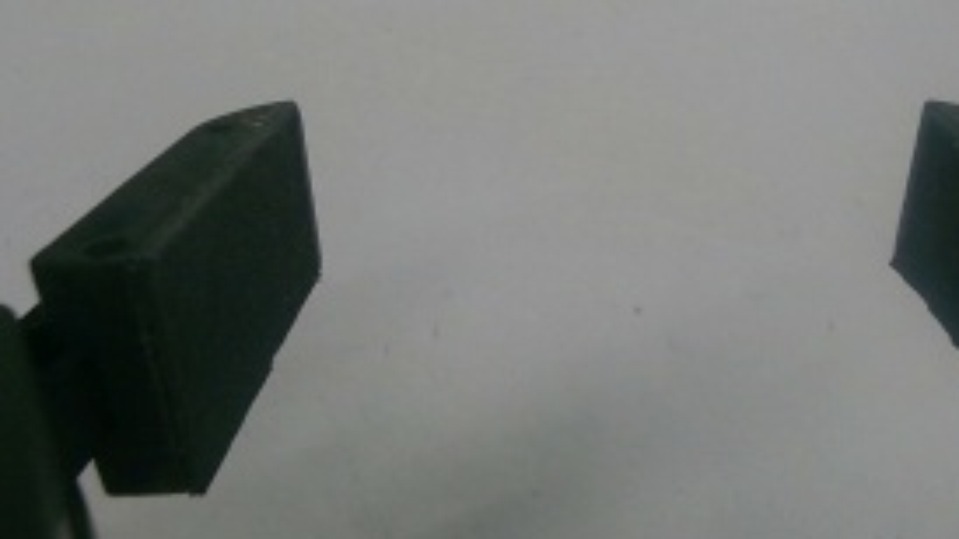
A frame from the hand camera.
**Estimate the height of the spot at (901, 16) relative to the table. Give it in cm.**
0 cm

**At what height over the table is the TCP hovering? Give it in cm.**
6 cm

